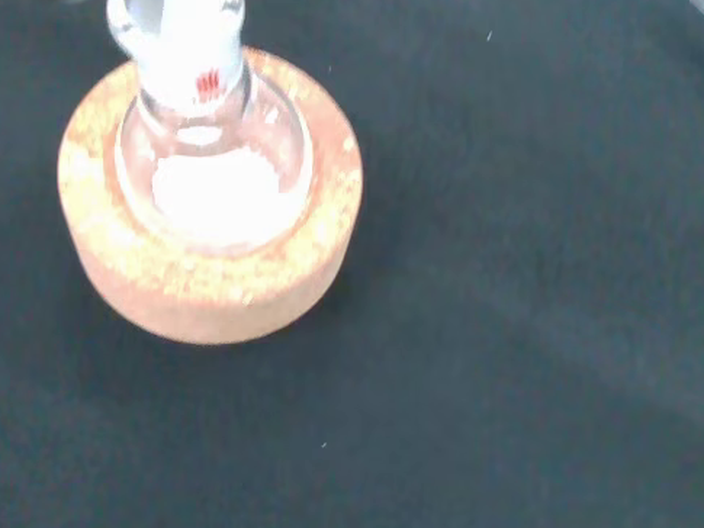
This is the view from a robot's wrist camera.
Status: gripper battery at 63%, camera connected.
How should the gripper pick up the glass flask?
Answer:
Grip it gently by the neck and lift it straight up so the glass doesn't crack or tip.
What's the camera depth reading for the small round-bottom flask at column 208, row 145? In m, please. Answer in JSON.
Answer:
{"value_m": 0.216}
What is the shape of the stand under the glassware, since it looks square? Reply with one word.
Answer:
Round
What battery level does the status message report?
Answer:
The gripper battery is at 63%.
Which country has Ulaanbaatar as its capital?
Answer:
Mongolia
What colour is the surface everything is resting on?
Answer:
Very dark grey, almost black
